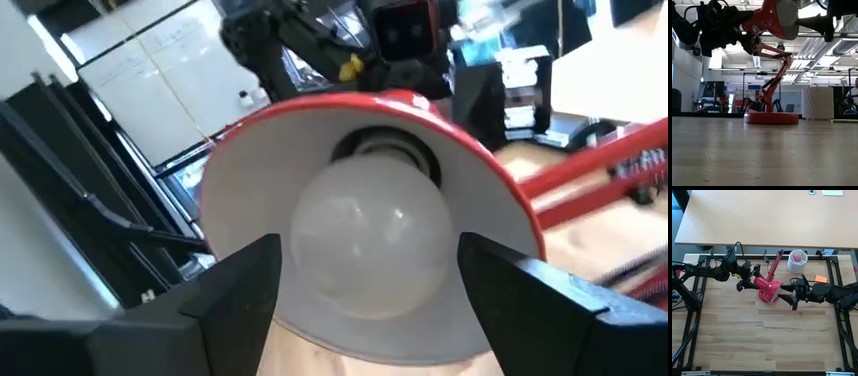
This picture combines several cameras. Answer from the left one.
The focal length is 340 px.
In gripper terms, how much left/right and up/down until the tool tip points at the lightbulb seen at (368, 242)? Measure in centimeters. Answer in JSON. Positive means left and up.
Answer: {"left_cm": 0.1, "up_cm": 0.3}
